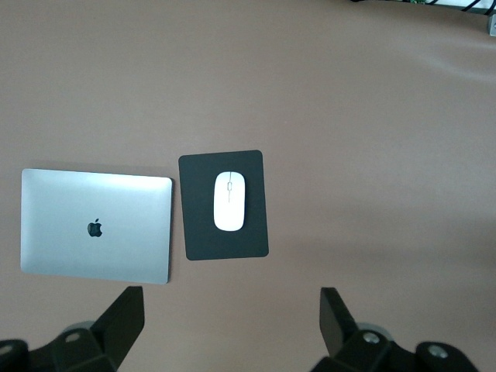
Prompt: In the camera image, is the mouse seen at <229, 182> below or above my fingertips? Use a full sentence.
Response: In the camera image, the mouse seen at <229, 182> is above the fingertips.

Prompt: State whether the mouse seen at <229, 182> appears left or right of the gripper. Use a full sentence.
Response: In this image, the mouse seen at <229, 182> sits on the gripper's left.

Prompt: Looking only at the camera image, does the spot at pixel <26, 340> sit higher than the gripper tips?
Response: No.

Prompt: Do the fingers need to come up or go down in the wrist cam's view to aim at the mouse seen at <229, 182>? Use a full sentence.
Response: For the jaws to point directly at the mouse seen at <229, 182>, the camera frame direction is up.

